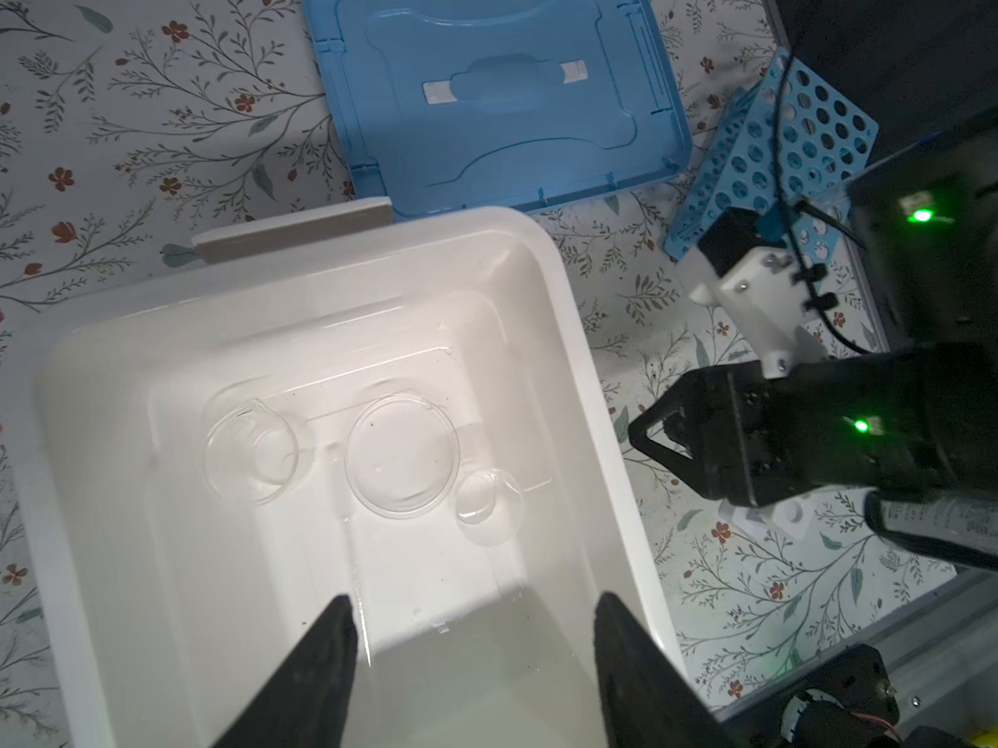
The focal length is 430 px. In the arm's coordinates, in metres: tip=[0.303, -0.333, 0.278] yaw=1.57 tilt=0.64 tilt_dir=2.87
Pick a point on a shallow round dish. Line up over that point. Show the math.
Shallow round dish: at (403, 446)
Spot straight below the gripper: (406, 495)
Offset right in the image ≈ -0.003 m
Offset up in the image ≈ 0.037 m
Image right, in the arm's axes = (cos(yaw), sin(yaw)) = (cos(1.57), sin(1.57)) = (0.001, 1.000)
Image up, in the arm's axes = (-sin(yaw), cos(yaw)) = (-1.000, 0.001)
Move = offset right × image right + offset up × image up = -0.003 × (0.001, 1.000) + 0.037 × (-1.000, 0.001) = (-0.037, -0.003) m
New position = tip + move = (0.303, -0.333) + (-0.037, -0.003) = (0.266, -0.336) m
Length of the move = √((-0.037)² + (-0.003)²) = 0.037 m
Lined up already (within 0.02 m)? 0.037 ≥ 0.02, so no
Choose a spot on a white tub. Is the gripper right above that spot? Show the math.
White tub: at (189, 580)
Spot straight below the gripper: (406, 495)
Offset right in the image ≈ -0.120 m
Offset up in the image ≈ -0.029 m
Image right, in the arm's axes = (cos(yaw), sin(yaw)) = (cos(1.57), sin(1.57)) = (0.001, 1.000)
Image up, in the arm's axes = (-sin(yaw), cos(yaw)) = (-1.000, 0.001)
Move = offset right × image right + offset up × image up = -0.120 × (0.001, 1.000) + (-0.029) × (-1.000, 0.001) = (0.029, -0.120) m
New position = tip + move = (0.303, -0.333) + (0.029, -0.120) = (0.332, -0.453) m
Length of the move = √(0.029² + (-0.120)²) = 0.123 m
Lined up (within 0.02 m)? 0.123 ≥ 0.02, so no
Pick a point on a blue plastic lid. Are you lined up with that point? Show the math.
Blue plastic lid: at (512, 103)
Spot straight below the gripper: (406, 495)
Offset right in the image ≈ 0.093 m
Offset up in the image ≈ 0.335 m
Image right, in the arm's axes = (cos(yaw), sin(yaw)) = (cos(1.57), sin(1.57)) = (0.001, 1.000)
Image up, in the arm's axes = (-sin(yaw), cos(yaw)) = (-1.000, 0.001)
Move = offset right × image right + offset up × image up = 0.093 × (0.001, 1.000) + 0.335 × (-1.000, 0.001) = (-0.335, 0.093) m
New position = tip + move = (0.303, -0.333) + (-0.335, 0.093) = (-0.032, -0.240) m
Length of the move = √((-0.335)² + 0.093²) = 0.348 m
Lined up (within 0.02 m)? 0.348 ≥ 0.02, so no
